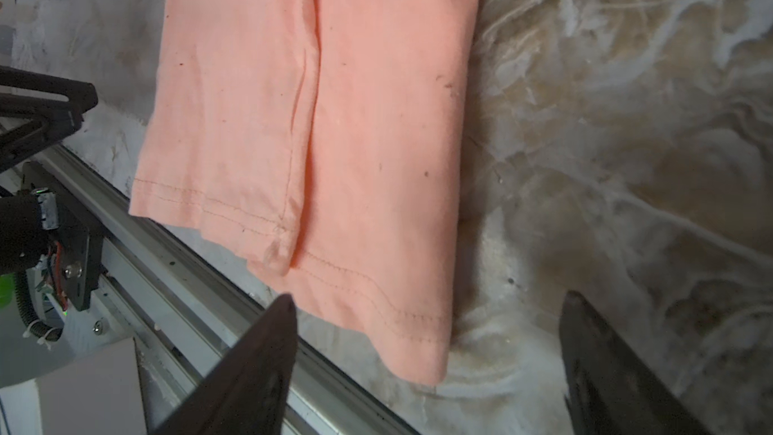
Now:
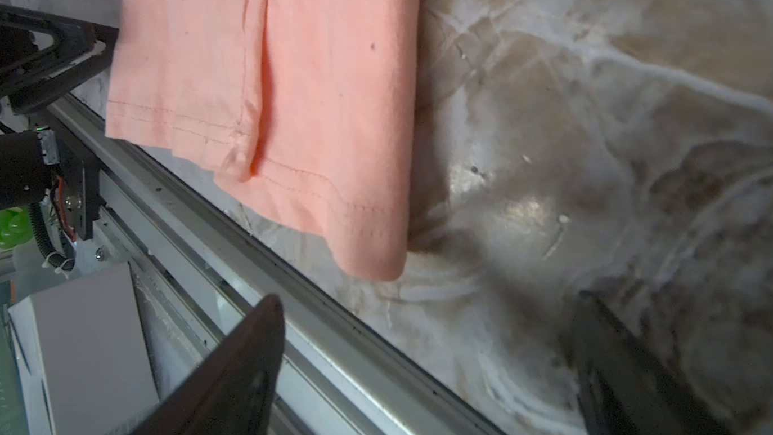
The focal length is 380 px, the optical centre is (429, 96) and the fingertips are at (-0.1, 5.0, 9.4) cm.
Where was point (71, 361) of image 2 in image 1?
out of view
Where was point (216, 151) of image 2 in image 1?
[254, 241]
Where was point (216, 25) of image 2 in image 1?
[260, 122]
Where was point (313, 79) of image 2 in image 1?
[358, 185]
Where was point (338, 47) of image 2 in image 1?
[390, 165]
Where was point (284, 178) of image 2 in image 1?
[326, 274]
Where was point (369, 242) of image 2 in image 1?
[418, 348]
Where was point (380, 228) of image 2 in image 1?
[429, 335]
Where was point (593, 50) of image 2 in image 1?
[614, 192]
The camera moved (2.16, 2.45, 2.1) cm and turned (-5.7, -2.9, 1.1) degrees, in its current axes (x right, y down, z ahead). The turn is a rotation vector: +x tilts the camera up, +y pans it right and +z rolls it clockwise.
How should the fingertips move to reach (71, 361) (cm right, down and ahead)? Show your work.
Same point in image 1: out of view, so can't triangulate
Depth: about 22.5 cm
Right of the camera: about -21.3 cm
Down from the camera: about 14.7 cm
From the fingertips = (right, down, depth) - fingertips = (-21.3, 14.7, 22.5) - (-0.1, 5.0, 9.4) = (-21.2, 9.7, 13.1) cm
Is that point where the fingertips would close? no
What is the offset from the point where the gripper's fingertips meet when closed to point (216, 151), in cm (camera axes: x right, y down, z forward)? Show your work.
Same point in image 1: (254, 241)
Lens distortion: small
With the camera's turn undone = (254, 241) rotated by (5.7, 2.9, -1.1) degrees = (284, 200)
Shift in x = 284 - 216 = 68 px
Pixels from centre = 284 - 429 = -145 px
Depth = (focal length * move right - pixels from centre * move ahead) / shift = (380 * 2.16 - (-145) * 2.1) / 68 = (820.8 - (-304.5)) / 68 = 1125.3 / 68 = 16.5 cm
Right of the camera: about -9.3 cm
Down from the camera: about 2.2 cm
From the fingertips = (right, down, depth) - fingertips = (-9.3, 2.2, 16.5) - (-0.1, 5.0, 9.4) = (-9.2, -2.8, 7.1) cm
Is that point where the fingertips would close? no
